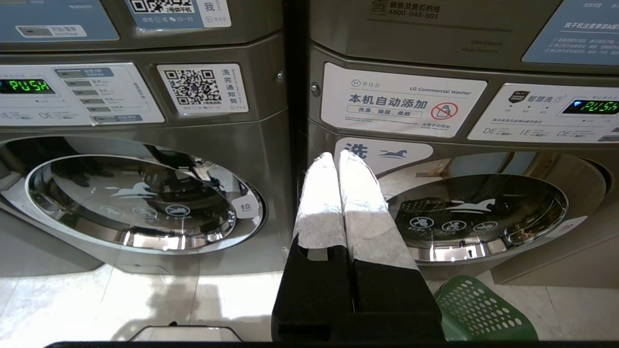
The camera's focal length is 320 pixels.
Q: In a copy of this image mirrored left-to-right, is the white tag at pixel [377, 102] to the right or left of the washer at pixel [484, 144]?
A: Right
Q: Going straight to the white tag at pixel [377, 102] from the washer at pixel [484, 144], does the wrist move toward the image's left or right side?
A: Left
